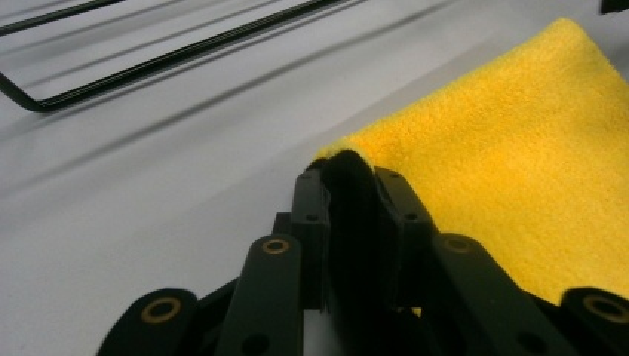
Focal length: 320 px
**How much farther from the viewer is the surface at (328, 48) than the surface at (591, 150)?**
Roughly 37 mm

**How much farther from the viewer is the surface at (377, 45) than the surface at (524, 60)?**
Roughly 40 mm

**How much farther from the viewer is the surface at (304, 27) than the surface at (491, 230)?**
Roughly 51 mm

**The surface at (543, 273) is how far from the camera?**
Roughly 93 mm

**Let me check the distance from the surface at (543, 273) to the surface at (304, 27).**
Roughly 135 mm

